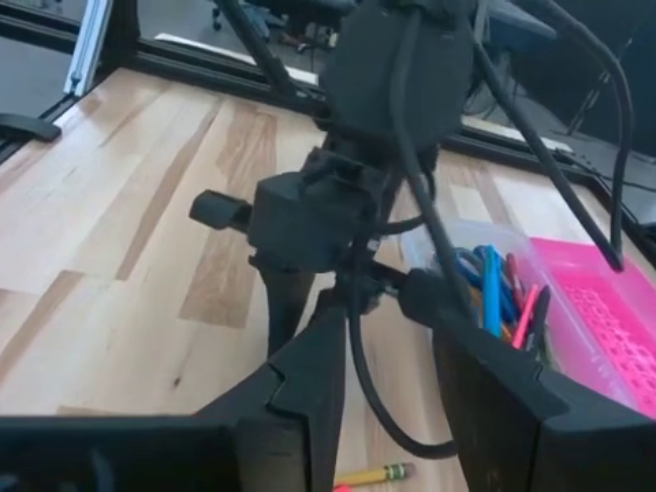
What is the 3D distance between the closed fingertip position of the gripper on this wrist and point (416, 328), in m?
0.264

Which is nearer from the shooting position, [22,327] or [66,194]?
[22,327]

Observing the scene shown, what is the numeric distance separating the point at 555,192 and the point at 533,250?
0.276m

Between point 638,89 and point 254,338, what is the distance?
4160 millimetres

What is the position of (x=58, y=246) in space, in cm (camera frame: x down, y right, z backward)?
(0.1, -20.0, -33.8)

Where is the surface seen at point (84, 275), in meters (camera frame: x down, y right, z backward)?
(0.021, -0.174, -0.324)

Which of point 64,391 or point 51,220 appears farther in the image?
point 51,220

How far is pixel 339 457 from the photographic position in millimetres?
264

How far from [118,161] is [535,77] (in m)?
4.253

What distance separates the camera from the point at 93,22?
1.725ft

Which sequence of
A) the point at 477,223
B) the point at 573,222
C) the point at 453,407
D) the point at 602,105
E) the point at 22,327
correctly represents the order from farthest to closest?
the point at 602,105, the point at 573,222, the point at 477,223, the point at 22,327, the point at 453,407

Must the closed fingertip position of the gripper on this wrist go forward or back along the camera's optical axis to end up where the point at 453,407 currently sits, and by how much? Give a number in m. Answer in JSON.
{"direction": "back", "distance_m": 0.018}

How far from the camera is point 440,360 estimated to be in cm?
9.8

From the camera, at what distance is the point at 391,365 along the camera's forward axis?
0.327m

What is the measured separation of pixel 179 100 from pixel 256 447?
602 millimetres

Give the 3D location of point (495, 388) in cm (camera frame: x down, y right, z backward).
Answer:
(2.3, 2.7, -7.0)

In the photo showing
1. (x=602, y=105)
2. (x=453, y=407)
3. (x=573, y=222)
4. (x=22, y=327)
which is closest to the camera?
(x=453, y=407)

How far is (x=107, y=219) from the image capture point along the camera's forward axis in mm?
373

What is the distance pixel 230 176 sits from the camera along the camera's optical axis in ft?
1.532

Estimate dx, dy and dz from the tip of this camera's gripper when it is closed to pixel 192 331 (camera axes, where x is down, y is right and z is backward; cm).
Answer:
(3.9, -10.8, -20.0)

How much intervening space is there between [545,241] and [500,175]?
0.683 ft

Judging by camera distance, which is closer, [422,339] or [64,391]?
[64,391]

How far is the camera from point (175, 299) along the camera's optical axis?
1.070 ft

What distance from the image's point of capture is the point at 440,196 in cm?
55.1

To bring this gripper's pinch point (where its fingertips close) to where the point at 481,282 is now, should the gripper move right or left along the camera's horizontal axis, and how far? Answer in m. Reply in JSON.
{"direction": "right", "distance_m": 0.123}

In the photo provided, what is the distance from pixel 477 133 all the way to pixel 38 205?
1.978 feet

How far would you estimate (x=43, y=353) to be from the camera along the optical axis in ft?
0.889
